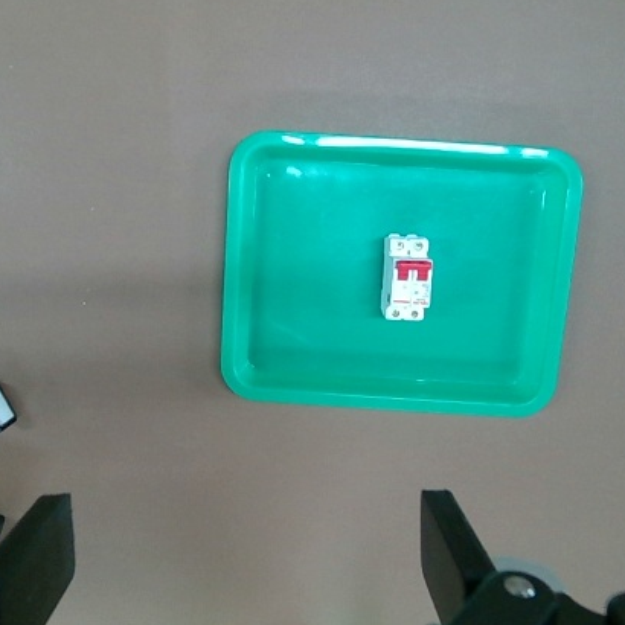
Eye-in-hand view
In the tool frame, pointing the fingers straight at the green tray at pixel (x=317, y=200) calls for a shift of 4.6 centimeters to the right and 9.6 centimeters up.
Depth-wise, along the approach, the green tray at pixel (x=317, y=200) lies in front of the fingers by 43.1 centimeters.
